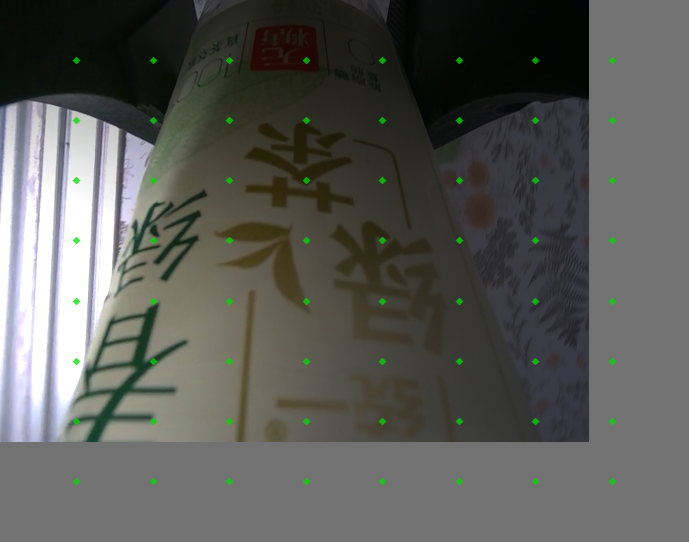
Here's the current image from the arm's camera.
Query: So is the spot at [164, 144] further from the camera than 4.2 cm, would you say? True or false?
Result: True.
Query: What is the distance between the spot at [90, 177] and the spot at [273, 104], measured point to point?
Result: A straight line from the spot at [90, 177] to the spot at [273, 104] would be 31.0 cm long.
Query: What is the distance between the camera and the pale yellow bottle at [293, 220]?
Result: From the viewpoint of this photo, the pale yellow bottle at [293, 220] is 4.9 cm away.
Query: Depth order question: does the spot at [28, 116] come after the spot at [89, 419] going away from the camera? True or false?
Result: True.
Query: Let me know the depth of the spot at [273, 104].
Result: As far as I can tell, the spot at [273, 104] is 6.1 cm from the camera.
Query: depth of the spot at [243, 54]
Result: In this image, the depth of the spot at [243, 54] is roughly 7.1 cm.
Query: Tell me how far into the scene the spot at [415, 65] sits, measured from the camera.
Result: The estimated depth of the spot at [415, 65] from the camera is 8.9 cm.
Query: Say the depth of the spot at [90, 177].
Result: The spot at [90, 177] is at a depth of 31.6 cm.
